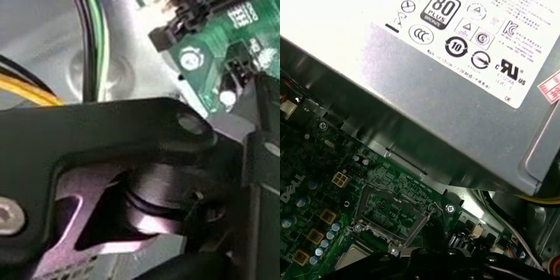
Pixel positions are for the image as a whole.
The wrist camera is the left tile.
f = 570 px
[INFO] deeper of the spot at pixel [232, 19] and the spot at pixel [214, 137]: The spot at pixel [232, 19].
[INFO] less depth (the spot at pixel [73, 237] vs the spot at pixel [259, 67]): The spot at pixel [73, 237].
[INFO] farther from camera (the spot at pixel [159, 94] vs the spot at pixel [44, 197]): The spot at pixel [159, 94].
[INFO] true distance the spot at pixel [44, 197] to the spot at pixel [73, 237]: 22 mm.
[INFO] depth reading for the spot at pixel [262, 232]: 87 mm.
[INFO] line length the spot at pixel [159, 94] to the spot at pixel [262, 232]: 134 mm.
